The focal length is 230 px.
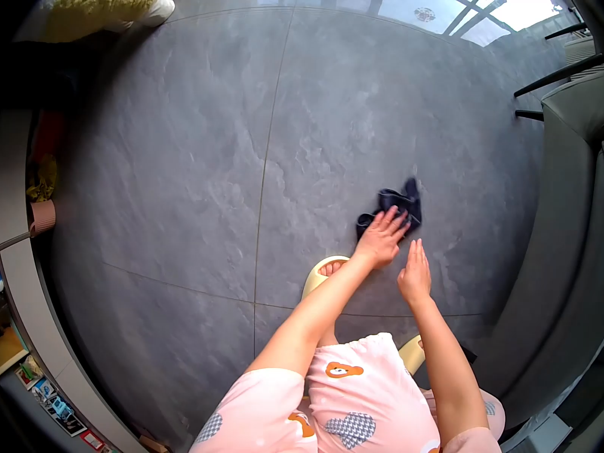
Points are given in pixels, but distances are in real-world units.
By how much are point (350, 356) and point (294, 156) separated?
413 mm

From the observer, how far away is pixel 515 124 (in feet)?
1.387

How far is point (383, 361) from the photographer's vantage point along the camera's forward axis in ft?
0.904

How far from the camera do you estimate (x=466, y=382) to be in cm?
22.3

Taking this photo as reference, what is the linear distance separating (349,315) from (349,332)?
0.200 feet

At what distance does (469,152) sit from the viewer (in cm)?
46.7

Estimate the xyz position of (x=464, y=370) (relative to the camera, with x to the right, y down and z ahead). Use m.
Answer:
(0.250, 0.225, 0.243)

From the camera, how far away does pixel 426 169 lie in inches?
19.29

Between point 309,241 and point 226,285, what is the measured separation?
25.6 cm

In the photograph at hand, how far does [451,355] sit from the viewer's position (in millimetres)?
277

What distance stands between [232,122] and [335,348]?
523mm

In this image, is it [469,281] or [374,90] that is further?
[469,281]

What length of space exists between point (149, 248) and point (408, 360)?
0.841m

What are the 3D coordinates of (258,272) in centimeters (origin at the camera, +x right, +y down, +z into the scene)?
(-11.0, 11.7, 57.5)

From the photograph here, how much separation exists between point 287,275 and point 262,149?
12.15 inches

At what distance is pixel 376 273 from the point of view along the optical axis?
0.568m

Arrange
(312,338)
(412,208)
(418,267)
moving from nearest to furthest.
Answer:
(312,338) < (418,267) < (412,208)

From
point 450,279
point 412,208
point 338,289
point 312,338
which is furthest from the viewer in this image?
point 450,279

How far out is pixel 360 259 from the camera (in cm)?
46.3

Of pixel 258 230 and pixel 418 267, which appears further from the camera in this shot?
pixel 258 230

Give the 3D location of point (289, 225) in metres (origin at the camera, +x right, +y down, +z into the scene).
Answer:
(-0.030, -0.002, 0.544)

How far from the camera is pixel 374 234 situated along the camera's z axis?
503mm
